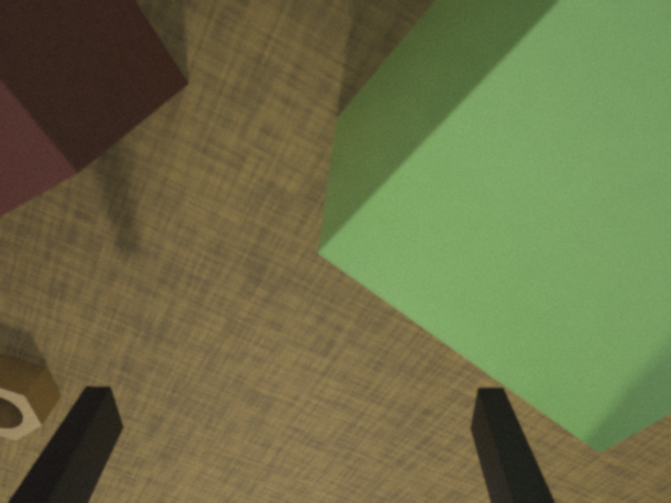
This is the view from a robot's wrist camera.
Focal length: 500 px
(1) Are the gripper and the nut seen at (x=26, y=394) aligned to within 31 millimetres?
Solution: no
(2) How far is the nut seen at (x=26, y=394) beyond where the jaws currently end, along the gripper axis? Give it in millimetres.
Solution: The nut seen at (x=26, y=394) lies ahead of the gripper tips, along the gripper axis, by 16 millimetres.
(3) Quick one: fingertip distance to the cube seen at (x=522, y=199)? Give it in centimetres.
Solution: The Euclidean distance from the gripper fingertips to the cube seen at (x=522, y=199) is 7.4 centimetres.
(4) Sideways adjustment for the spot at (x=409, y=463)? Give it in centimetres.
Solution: The sideways correction needed to align the end effector with the spot at (x=409, y=463) is 3.0 centimetres right.
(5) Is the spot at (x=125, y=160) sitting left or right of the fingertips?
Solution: In the photo, the spot at (x=125, y=160) is found to the left of the gripper.
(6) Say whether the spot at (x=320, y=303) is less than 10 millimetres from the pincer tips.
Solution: no
